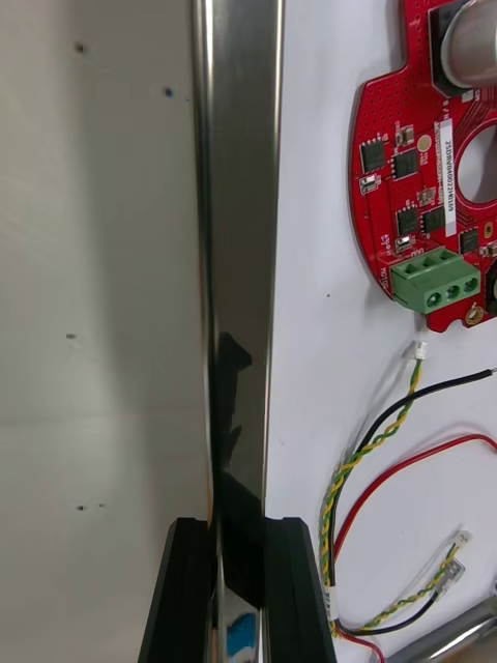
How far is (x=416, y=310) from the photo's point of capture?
0.136 m
